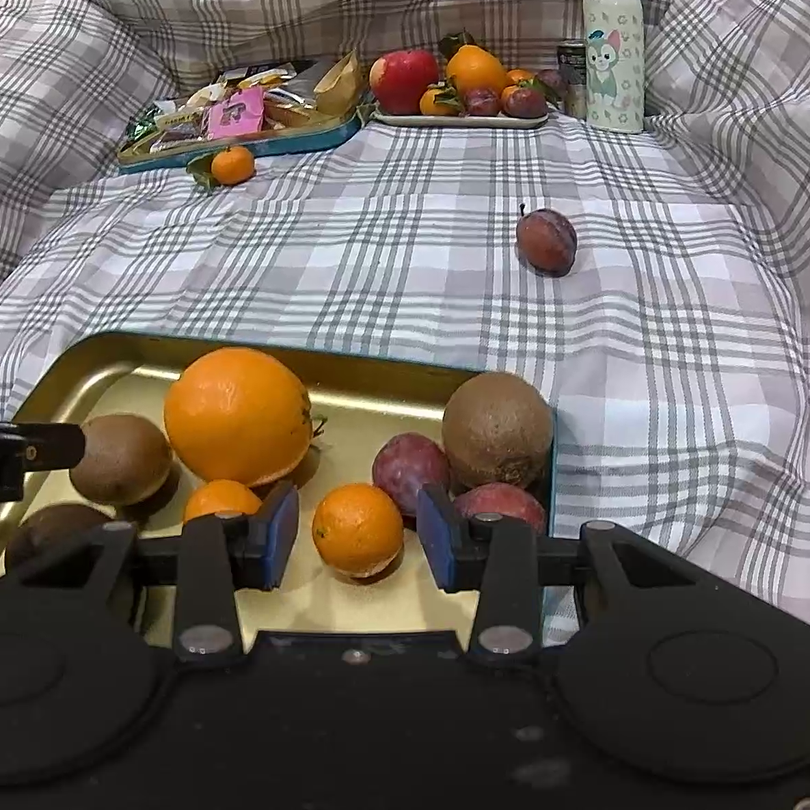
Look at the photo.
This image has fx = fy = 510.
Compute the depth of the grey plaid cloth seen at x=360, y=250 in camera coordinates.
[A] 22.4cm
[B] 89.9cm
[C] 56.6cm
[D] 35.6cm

[D] 35.6cm

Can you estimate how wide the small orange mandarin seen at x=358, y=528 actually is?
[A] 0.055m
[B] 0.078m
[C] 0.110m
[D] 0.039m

[D] 0.039m

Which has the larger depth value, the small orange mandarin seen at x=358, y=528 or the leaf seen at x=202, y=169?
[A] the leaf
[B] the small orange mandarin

[A] the leaf

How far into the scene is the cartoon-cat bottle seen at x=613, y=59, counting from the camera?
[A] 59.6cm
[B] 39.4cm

[B] 39.4cm

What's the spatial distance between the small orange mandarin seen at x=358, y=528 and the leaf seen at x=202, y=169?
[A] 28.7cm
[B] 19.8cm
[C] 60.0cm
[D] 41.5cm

[D] 41.5cm

